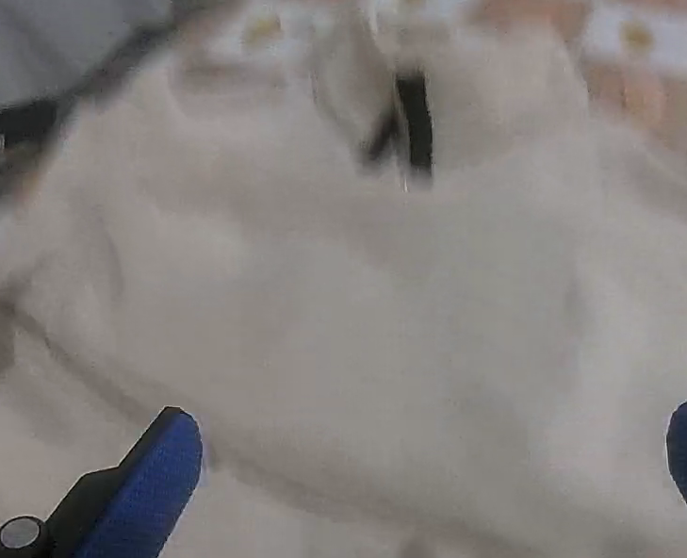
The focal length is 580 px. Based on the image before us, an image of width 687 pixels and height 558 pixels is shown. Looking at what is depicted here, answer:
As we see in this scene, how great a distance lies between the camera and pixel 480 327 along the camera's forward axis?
0.805ft

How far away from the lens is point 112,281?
0.297 meters

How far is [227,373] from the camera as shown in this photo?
9.97 inches

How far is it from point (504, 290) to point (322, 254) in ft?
0.300

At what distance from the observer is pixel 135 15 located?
147.0cm

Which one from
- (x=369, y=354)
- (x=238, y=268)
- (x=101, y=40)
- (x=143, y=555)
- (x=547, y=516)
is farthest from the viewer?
(x=101, y=40)

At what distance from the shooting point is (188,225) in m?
0.311

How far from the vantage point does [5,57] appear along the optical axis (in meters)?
1.166

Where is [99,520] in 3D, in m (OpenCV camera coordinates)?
(-0.038, 0.036, 0.077)

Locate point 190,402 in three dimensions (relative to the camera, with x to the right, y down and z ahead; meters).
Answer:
(-0.068, 0.054, 0.245)

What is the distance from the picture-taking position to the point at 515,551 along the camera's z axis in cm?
19.1

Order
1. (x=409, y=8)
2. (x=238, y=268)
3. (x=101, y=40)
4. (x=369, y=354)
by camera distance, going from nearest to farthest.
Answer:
1. (x=369, y=354)
2. (x=238, y=268)
3. (x=409, y=8)
4. (x=101, y=40)

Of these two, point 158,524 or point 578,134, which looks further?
point 578,134

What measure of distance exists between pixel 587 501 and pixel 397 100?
0.765ft

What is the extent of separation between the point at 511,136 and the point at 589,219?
71 millimetres

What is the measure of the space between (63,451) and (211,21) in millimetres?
392

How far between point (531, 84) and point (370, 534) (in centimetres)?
24.7

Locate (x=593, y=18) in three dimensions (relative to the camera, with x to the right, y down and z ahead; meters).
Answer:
(0.199, -0.214, 0.408)

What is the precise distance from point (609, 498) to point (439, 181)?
0.601 feet

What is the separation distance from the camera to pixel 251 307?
0.275 m

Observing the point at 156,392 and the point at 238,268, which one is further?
the point at 238,268

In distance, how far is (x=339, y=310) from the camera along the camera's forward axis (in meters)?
0.267

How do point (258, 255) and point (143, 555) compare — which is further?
point (258, 255)
